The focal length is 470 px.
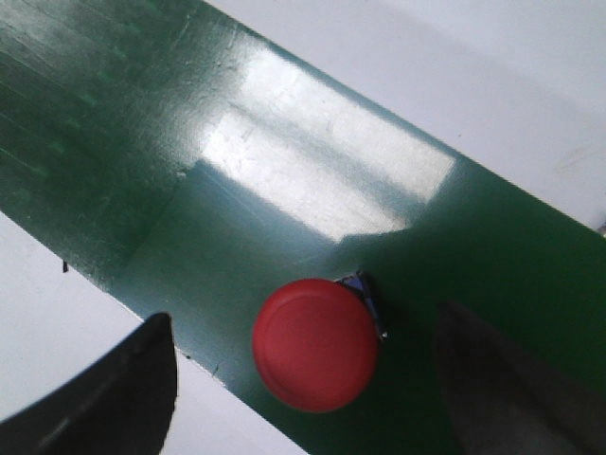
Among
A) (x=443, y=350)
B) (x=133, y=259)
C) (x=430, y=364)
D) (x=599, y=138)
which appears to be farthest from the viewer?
(x=599, y=138)

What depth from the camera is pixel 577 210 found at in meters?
0.259

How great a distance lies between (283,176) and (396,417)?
0.385 ft

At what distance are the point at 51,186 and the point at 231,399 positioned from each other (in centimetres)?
16.0

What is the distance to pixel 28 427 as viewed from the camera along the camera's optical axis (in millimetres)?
68

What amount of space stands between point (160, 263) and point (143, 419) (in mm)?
139

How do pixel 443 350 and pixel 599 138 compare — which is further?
pixel 599 138

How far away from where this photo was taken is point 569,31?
0.895 ft

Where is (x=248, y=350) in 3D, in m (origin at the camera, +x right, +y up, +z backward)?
(-0.024, -0.062, -0.215)

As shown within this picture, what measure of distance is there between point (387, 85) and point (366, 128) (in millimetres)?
83

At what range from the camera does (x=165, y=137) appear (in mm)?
232

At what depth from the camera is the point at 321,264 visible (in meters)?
0.213

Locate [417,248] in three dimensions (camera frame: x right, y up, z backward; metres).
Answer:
(0.052, -0.014, -0.206)

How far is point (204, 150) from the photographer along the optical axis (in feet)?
0.747

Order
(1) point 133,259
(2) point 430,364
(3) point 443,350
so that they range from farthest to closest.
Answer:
1. (1) point 133,259
2. (2) point 430,364
3. (3) point 443,350

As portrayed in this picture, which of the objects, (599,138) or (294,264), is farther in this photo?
(599,138)

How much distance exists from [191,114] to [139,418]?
0.167m

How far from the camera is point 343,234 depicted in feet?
0.697

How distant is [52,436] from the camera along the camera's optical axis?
66 millimetres

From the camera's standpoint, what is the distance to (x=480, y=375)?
90mm

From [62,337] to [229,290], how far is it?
0.159 meters

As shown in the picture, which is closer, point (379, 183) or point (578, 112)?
point (379, 183)

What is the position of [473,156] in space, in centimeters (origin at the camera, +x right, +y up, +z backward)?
(10.1, 3.5, -27.2)
